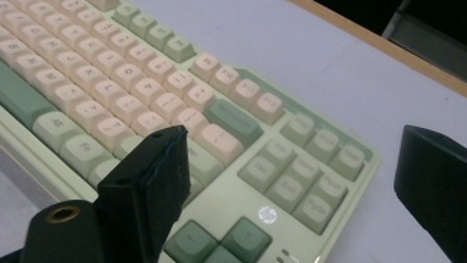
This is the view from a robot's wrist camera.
| the green key at pixel <224, 115> width across | 1.7 centimetres. |
| physical length of the green key at pixel <224, 115> | 3.6 centimetres. |
| true distance the keyboard at pixel <85, 75> to the green key at pixel <224, 115> | 9.2 centimetres. |
| the keyboard at pixel <85, 75> distance from lens | 19.7 centimetres. |
| the green key at pixel <224, 115> depth | 19.9 centimetres. |
